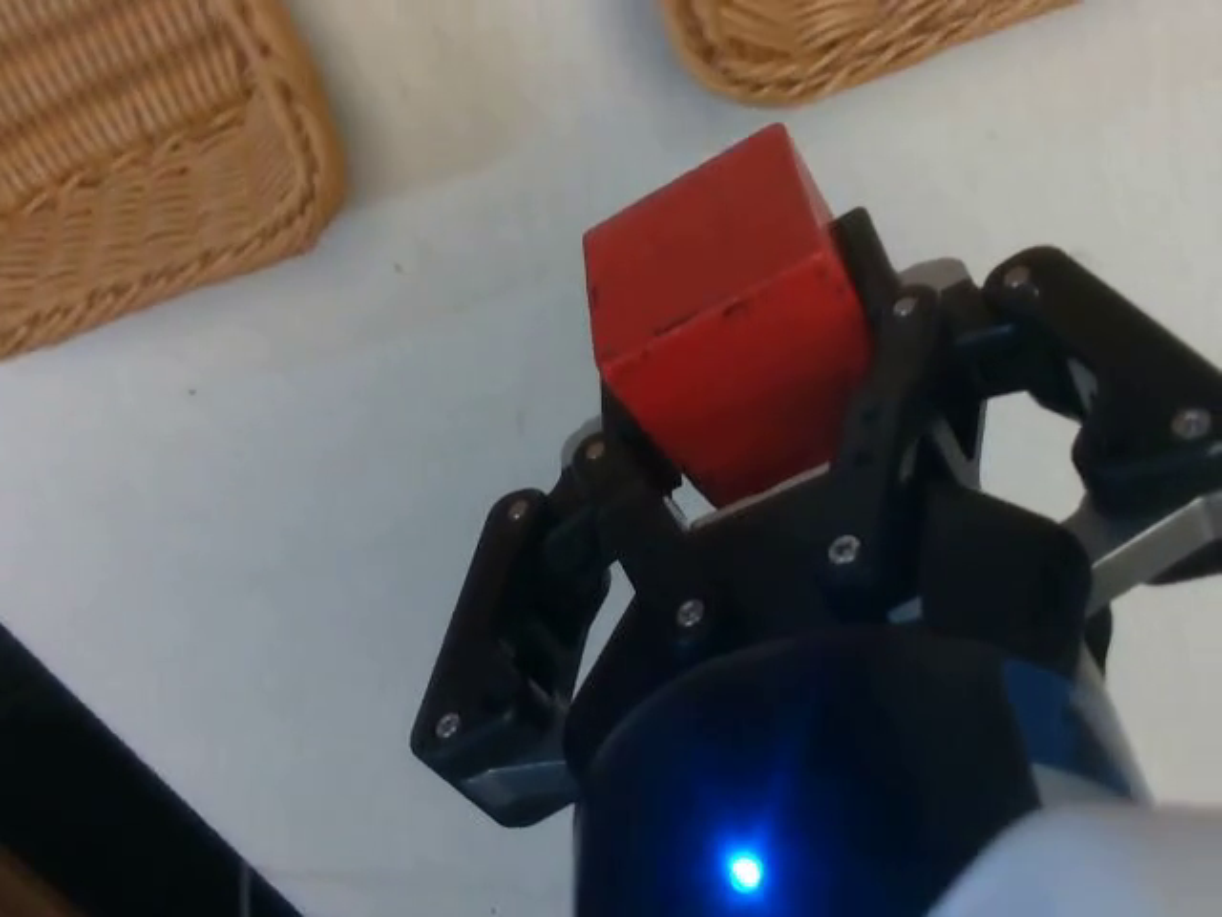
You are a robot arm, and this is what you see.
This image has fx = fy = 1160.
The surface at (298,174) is 68 mm above the work surface.
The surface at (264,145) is 37 mm above the work surface.
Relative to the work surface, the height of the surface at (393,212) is 0 mm.
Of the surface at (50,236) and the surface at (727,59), the surface at (50,236) is lower.
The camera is 399 mm above the work surface.
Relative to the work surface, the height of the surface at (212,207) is 45 mm.
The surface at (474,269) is 0 mm above the work surface.
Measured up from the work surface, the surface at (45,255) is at 36 mm.
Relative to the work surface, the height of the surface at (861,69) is 58 mm.
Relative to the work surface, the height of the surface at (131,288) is 66 mm.
